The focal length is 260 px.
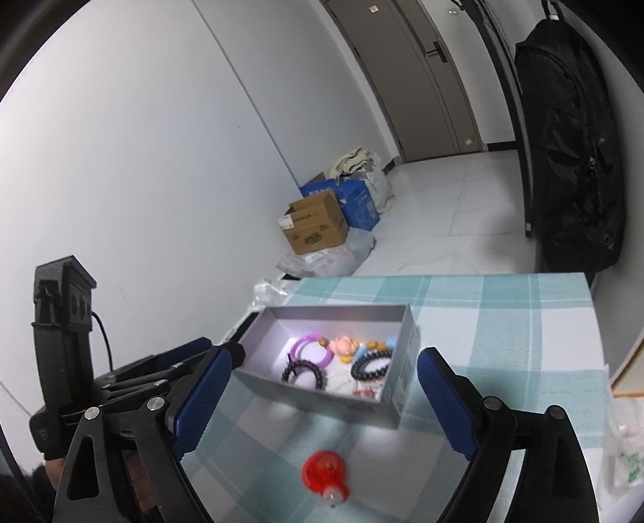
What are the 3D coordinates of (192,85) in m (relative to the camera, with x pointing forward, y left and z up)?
(0.873, 0.601, 0.835)

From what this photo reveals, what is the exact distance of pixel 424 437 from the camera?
0.514 ft

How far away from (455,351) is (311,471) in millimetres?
174

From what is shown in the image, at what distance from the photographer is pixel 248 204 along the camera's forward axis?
1.147 meters

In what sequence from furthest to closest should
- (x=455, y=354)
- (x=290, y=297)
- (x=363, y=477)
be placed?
(x=290, y=297)
(x=455, y=354)
(x=363, y=477)

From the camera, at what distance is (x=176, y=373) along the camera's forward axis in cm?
11.9

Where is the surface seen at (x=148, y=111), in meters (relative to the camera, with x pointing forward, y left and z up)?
(0.737, 0.711, 0.632)

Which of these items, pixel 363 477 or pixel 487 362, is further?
pixel 487 362

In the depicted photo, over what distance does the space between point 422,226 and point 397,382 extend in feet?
3.966

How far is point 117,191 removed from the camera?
2.277ft

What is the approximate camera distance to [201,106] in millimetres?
925

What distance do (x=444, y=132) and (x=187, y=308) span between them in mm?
2372

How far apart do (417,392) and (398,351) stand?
58mm

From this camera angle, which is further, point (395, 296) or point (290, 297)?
point (290, 297)

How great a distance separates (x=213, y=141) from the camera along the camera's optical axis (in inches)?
39.05

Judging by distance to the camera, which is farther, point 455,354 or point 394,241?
point 394,241

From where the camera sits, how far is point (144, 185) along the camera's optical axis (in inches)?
30.55

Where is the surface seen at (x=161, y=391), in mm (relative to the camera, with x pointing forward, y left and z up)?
(96, 80, -63)

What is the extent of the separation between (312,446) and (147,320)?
2.893ft

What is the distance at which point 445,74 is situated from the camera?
1.554m

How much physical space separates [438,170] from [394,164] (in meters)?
0.648

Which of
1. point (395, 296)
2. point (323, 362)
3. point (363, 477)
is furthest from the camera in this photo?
point (395, 296)

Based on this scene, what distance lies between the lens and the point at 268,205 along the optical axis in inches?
48.54
